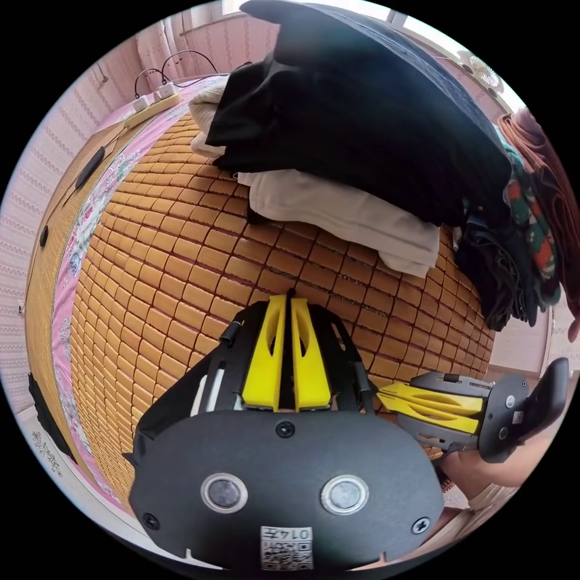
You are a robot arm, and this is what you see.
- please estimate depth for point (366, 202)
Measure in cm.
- 14.5 cm
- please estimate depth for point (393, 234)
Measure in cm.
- 16.1 cm
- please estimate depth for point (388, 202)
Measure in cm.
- 14.2 cm
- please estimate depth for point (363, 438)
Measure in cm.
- 4.0 cm
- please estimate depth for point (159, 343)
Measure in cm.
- 18.7 cm
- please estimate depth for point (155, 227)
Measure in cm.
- 19.7 cm
